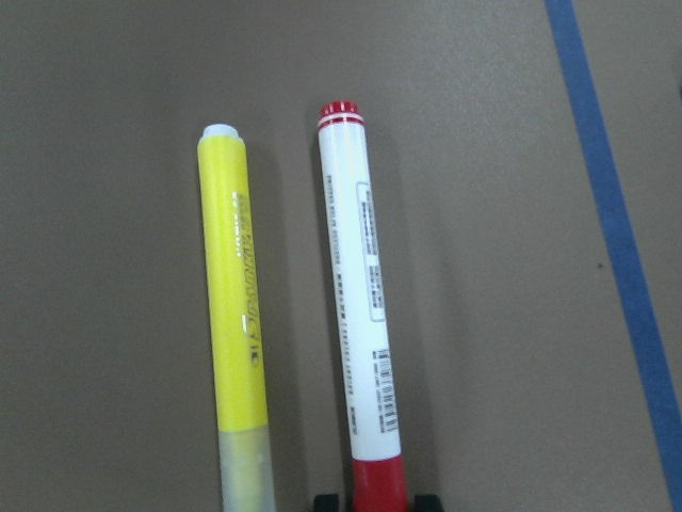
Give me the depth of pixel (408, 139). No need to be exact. 7 inches or so.
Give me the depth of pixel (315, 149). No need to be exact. 7 inches or so.
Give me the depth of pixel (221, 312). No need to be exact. 6 inches or so.
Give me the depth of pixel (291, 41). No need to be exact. 7 inches or so.
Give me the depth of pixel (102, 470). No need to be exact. 6 inches or so.
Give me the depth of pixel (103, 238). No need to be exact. 7 inches or so.
